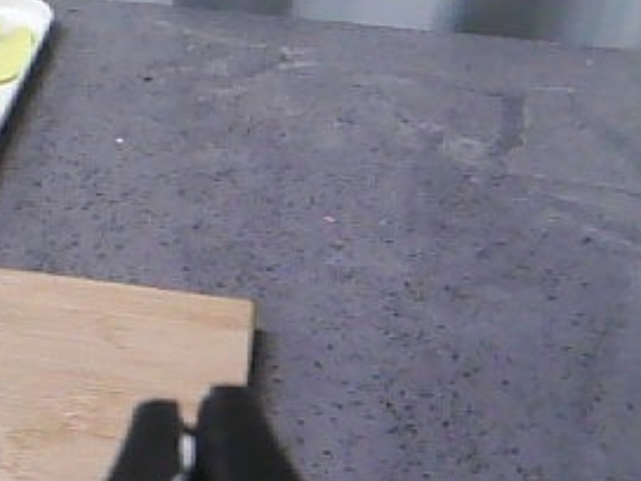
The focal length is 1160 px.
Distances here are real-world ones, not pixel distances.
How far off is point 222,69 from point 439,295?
23.3 cm

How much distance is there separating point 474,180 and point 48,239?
214 mm

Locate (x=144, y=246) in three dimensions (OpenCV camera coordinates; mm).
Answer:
(-75, 3, 493)

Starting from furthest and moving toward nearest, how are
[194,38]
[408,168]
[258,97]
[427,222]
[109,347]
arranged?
[194,38]
[258,97]
[408,168]
[427,222]
[109,347]

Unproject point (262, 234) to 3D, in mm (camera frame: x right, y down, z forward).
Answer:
(-25, -3, 513)

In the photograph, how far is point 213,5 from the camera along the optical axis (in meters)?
0.759

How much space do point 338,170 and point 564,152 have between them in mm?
126

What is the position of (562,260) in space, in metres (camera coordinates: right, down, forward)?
(0.105, 0.008, 0.528)

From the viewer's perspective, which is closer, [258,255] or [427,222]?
[258,255]

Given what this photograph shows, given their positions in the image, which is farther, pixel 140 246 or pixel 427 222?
pixel 427 222

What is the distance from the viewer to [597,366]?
465 millimetres

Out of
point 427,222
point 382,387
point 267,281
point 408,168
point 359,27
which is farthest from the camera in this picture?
point 359,27

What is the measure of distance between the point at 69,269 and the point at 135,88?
183 millimetres

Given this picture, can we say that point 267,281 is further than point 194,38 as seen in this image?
No

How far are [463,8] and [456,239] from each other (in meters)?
0.274

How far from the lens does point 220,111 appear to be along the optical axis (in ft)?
2.012

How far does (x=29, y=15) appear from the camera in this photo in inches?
26.25

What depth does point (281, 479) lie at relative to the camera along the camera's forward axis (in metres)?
0.095

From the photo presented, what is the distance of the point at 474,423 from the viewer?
42.6 cm

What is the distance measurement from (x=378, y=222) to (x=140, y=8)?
0.272m

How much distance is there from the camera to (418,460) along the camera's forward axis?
1.328 ft

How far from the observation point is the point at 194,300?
17.12 inches

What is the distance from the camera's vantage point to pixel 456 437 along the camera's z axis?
417mm
